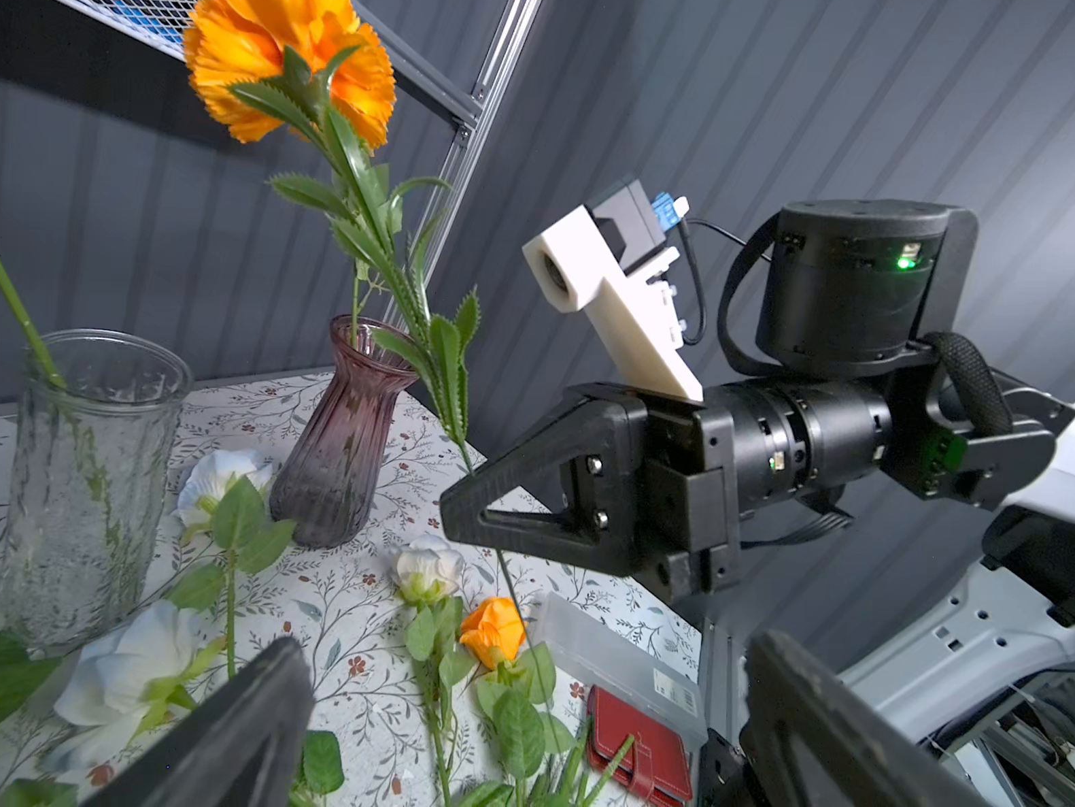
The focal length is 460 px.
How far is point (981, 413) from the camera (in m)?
0.19
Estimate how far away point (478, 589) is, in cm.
53.5
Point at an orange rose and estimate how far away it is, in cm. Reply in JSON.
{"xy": [494, 627], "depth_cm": 44.2}
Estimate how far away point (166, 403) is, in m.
0.27
